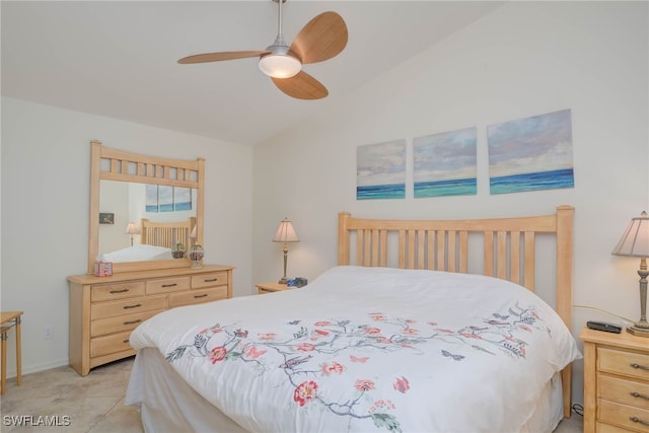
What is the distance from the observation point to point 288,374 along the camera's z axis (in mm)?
1230

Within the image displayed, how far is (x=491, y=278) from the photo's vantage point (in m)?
2.41

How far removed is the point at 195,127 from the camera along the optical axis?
12.9 ft

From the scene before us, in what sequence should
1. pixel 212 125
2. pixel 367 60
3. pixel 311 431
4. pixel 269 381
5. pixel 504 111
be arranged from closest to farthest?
pixel 311 431
pixel 269 381
pixel 504 111
pixel 367 60
pixel 212 125

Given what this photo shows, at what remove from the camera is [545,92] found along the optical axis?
98.8 inches

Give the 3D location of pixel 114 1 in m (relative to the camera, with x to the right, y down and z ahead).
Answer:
(-1.31, -1.33, 2.13)

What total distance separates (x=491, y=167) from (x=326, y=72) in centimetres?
170

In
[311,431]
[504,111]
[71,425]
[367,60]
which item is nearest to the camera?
[311,431]

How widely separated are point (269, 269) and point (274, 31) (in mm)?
2808

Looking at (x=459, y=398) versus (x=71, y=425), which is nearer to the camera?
(x=459, y=398)

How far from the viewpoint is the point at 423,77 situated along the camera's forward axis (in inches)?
124

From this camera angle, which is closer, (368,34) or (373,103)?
(368,34)

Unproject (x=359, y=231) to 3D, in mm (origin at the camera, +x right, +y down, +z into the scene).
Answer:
(352, 153, 3449)

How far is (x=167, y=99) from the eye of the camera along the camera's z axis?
10.8 ft

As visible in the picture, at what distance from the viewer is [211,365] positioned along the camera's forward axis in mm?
1453

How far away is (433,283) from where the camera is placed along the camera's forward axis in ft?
8.30

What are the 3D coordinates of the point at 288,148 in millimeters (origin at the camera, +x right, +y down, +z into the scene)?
(-449, -847, 4281)

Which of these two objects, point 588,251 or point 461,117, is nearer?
point 588,251

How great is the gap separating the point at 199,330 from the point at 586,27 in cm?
314

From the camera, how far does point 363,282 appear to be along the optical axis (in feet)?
9.15

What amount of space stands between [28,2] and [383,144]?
2.76m

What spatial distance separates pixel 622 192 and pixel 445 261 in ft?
4.15

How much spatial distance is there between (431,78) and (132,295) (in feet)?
11.1
